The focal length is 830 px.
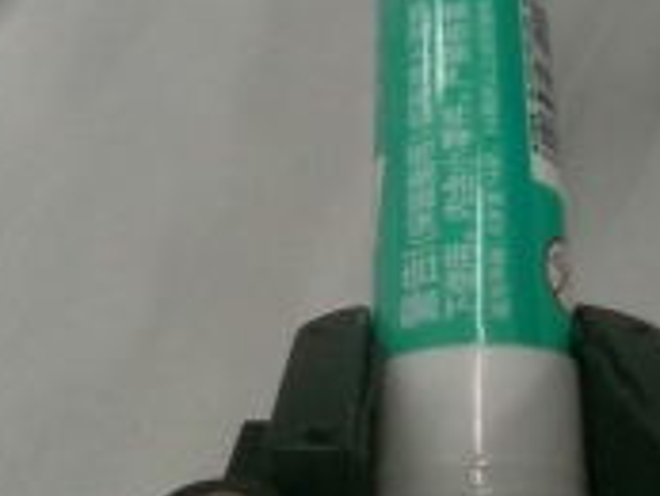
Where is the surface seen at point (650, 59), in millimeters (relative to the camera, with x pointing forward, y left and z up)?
(186, -72, 42)

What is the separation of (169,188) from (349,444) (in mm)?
119

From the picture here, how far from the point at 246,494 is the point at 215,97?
0.13 m

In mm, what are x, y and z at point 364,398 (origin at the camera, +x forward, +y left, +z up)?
(79, -3, -15)

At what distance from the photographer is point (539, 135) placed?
9.0cm

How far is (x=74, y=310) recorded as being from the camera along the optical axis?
0.17m

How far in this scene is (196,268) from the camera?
0.17 m

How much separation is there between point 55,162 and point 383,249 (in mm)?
114

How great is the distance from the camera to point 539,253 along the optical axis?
84 millimetres

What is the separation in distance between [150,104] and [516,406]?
13.0cm

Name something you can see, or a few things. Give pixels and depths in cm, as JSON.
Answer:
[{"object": "green glue stick", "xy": [467, 196], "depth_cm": 8.5}]

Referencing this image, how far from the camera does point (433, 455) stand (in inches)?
3.05

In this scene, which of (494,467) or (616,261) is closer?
(494,467)

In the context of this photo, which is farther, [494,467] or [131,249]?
[131,249]

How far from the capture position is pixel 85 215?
0.18 meters

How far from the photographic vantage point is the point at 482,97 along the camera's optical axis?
9.0 centimetres

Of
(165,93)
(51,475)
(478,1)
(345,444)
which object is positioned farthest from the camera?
(165,93)

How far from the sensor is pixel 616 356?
0.08 m
